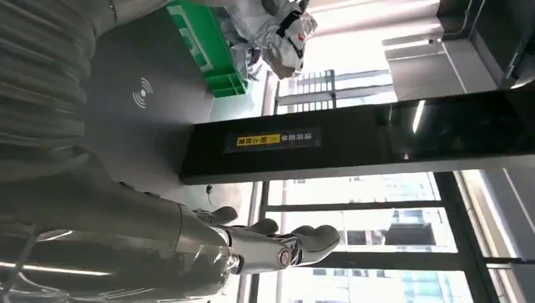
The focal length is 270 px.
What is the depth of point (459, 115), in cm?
49.1
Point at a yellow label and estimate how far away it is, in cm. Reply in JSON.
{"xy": [268, 139], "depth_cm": 57.1}
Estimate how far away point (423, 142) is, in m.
0.48
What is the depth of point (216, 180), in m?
0.57
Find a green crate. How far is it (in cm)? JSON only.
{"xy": [194, 19], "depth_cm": 63.8}
